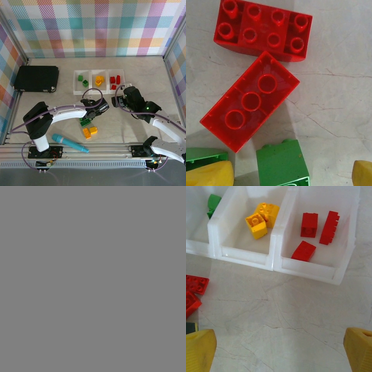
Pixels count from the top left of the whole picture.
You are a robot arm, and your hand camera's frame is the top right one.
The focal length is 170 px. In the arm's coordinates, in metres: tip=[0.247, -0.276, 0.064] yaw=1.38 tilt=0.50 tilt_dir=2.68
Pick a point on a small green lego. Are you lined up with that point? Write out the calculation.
Small green lego: pixel (283, 170)
Going straight down, the gripper lands at: (287, 158)
Error right in the picture ~ -0.003 m
Error up in the picture ~ -0.007 m
Picture right, in the arm's axes = (cos(yaw), sin(yaw)) = (cos(1.38), sin(1.38)) = (0.190, 0.982)
Picture up, in the arm's axes = (-sin(yaw), cos(yaw)) = (-0.982, 0.190)
Move = error right * picture right + error up * picture up = -0.003 * (0.190, 0.982) + (-0.007) * (-0.982, 0.190) = (0.006, -0.004) m
Target = tip + move = (0.247, -0.276) + (0.006, -0.004) = (0.253, -0.280) m
Distance to move = sqrt(0.006**2 + (-0.004)**2) = 0.007 m
Lined up (within 0.02 m)? 0.007 < 0.02, so yes
